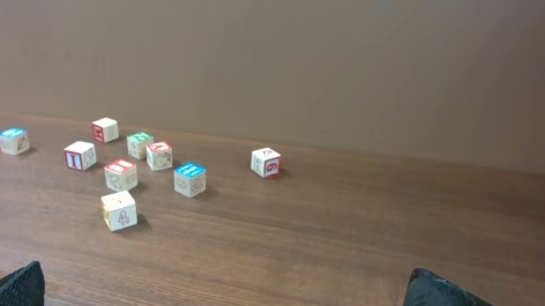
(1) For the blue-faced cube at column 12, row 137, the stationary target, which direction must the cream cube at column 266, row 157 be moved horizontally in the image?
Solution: Left.
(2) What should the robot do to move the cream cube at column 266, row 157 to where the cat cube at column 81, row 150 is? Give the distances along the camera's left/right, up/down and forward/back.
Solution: Left by 25.9 cm, up by 0.9 cm, forward by 0.8 cm.
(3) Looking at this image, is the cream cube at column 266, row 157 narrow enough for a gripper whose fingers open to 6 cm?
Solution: Yes.
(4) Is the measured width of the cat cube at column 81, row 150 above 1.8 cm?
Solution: Yes.
